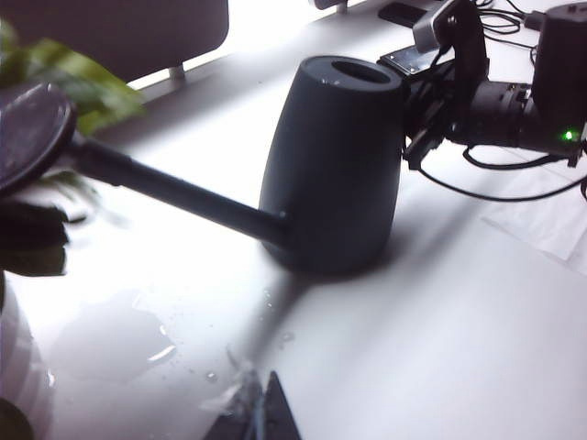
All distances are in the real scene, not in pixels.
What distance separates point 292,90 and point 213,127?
0.811ft

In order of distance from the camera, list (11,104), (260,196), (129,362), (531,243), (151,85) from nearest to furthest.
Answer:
(11,104), (129,362), (260,196), (531,243), (151,85)

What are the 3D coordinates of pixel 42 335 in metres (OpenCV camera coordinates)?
(-0.214, 0.094, 0.346)

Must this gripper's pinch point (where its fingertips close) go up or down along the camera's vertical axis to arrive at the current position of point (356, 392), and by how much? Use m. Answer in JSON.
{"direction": "down", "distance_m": 0.097}

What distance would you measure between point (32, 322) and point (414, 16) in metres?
0.831

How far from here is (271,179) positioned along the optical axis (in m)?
0.364

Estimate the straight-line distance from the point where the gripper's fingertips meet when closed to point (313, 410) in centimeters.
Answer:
24.6

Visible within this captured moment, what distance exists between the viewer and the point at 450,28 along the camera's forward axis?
339 mm

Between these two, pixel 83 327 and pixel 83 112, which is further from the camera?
pixel 83 327

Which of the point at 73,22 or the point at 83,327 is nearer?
the point at 83,327

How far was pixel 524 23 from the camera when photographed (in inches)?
33.97

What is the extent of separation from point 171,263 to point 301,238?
5.22 inches

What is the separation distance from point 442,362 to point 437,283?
0.080 m

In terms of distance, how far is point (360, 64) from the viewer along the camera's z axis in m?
0.350

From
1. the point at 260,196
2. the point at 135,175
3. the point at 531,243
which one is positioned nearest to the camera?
the point at 135,175

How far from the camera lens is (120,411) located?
31.0 centimetres

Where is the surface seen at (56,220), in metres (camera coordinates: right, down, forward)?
(-0.128, 0.000, 0.219)

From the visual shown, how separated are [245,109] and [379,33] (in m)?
0.357

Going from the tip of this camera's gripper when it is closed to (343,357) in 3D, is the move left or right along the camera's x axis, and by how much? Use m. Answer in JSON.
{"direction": "right", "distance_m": 0.044}

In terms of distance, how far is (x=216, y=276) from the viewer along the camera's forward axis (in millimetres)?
395

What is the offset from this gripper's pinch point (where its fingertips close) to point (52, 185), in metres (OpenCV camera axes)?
(-0.124, -0.057, 0.130)

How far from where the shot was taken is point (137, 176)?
254 millimetres

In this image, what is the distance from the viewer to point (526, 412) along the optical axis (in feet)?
1.063

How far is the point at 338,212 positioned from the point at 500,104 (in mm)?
160

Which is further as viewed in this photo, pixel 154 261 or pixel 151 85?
pixel 151 85

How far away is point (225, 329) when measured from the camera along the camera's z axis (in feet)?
1.175

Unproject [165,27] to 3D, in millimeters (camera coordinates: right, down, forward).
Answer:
(-183, -260, 563)
